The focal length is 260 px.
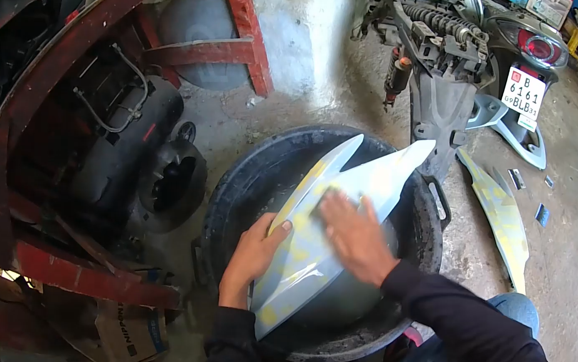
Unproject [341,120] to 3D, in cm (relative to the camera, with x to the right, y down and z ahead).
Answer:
(18.5, -22.1, 89.5)

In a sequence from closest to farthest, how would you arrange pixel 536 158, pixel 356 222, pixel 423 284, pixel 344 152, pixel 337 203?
pixel 423 284
pixel 356 222
pixel 337 203
pixel 344 152
pixel 536 158

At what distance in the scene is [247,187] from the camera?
1.846 ft

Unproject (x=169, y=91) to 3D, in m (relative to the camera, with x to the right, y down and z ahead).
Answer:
(-0.409, -0.306, 0.765)

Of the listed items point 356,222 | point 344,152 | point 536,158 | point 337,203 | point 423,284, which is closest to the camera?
point 423,284

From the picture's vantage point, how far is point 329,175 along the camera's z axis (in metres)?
0.449

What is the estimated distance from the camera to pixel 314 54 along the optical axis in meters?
0.747

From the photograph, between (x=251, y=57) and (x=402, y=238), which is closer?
(x=402, y=238)

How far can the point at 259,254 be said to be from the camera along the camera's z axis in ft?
1.169

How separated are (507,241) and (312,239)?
632 mm

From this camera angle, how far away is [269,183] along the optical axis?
0.604 m

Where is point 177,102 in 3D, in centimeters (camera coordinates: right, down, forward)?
(-39.4, -28.1, 81.2)

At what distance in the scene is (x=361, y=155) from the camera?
0.512 meters

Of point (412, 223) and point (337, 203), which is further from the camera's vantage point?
point (412, 223)

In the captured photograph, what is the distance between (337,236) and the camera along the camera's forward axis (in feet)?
1.215

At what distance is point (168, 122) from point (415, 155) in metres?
0.772

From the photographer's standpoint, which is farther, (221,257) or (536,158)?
(536,158)

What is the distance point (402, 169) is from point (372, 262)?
0.214m

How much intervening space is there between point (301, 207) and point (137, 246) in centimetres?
67.3

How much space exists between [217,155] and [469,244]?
899mm

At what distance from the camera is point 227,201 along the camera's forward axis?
534 millimetres

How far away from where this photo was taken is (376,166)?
0.464 m

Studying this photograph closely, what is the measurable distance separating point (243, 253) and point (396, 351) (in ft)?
1.659
